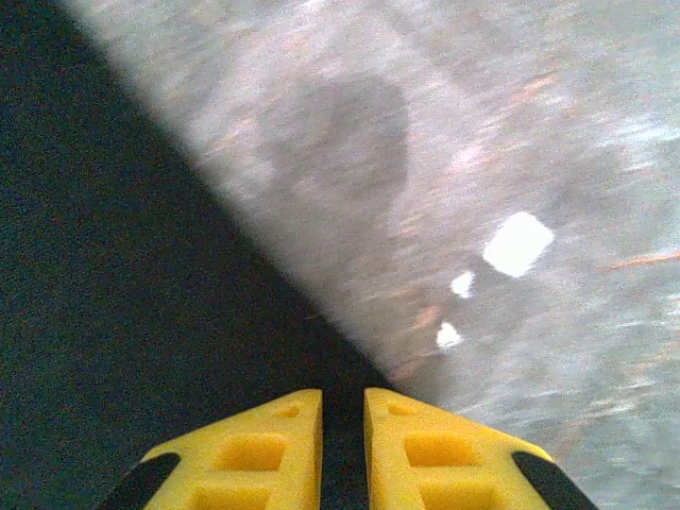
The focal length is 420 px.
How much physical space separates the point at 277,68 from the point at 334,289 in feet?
0.146

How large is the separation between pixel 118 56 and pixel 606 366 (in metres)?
0.121

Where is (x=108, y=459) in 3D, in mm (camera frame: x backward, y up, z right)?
(-95, -48, -55)

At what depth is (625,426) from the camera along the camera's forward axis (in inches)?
3.94

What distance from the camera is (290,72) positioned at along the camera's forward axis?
0.077 meters

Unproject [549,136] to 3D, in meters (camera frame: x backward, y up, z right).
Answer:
(-0.082, 0.023, 0.041)

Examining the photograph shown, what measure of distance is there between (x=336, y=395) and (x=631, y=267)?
2.79 inches

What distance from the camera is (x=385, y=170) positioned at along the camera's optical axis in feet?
0.269

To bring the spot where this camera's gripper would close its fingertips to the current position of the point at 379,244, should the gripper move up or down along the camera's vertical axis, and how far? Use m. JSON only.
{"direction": "up", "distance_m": 0.037}

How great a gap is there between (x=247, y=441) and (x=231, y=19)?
74 millimetres

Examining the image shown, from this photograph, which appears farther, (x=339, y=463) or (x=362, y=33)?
(x=339, y=463)

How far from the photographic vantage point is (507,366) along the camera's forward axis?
0.094m

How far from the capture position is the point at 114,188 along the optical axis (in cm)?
8.1

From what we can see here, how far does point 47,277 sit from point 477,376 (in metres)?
0.095

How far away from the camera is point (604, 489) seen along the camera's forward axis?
0.343ft

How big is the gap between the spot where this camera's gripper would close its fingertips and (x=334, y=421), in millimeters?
6

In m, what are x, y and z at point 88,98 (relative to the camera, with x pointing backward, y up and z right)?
(-0.076, 0.028, -0.047)

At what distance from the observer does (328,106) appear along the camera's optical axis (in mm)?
79

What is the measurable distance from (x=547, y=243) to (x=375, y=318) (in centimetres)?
4.0

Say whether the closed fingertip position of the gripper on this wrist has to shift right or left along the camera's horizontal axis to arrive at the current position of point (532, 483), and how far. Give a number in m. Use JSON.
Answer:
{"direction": "right", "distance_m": 0.025}

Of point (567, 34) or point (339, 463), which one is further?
point (339, 463)

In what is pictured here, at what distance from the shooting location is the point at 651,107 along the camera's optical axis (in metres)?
0.081

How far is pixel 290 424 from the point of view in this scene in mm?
73

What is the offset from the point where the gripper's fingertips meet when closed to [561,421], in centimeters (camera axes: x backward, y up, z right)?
(-0.5, -0.6, 5.2)
